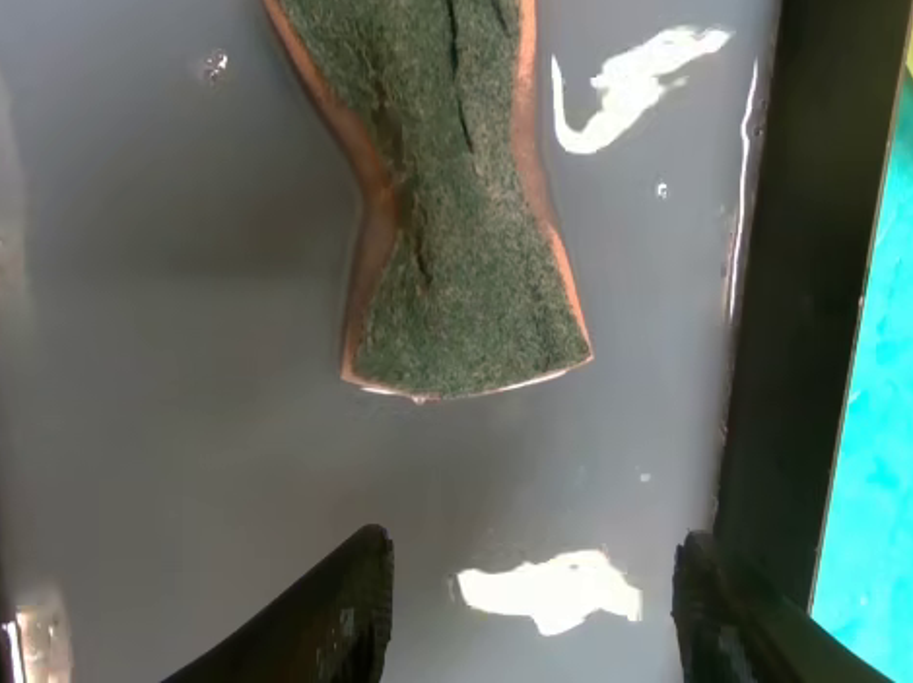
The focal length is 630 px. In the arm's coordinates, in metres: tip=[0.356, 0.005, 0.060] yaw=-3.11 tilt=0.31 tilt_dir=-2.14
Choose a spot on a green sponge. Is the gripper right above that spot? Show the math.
Green sponge: at (410, 51)
Where the gripper would land: (488, 421)
Gap right in the picture: about -0.016 m
Gap up in the picture: about 0.078 m
Picture right, in the arm's axes = (cos(yaw), sin(yaw)) = (cos(-3.11), sin(-3.11)) = (-1.000, -0.032)
Picture up, in the arm's axes = (-sin(yaw), cos(yaw)) = (0.032, -1.000)
Move = gap right * picture right + gap up * picture up = -0.016 * (-1.000, -0.032) + 0.078 * (0.032, -1.000) = (0.018, -0.077) m
New position = tip + move = (0.356, 0.005) + (0.018, -0.077) = (0.374, -0.072) m
Length of the move = sqrt(0.018^2 + (-0.077)^2) = 0.079 m
Lined up (within 0.02 m)? 0.079 >= 0.02, so no
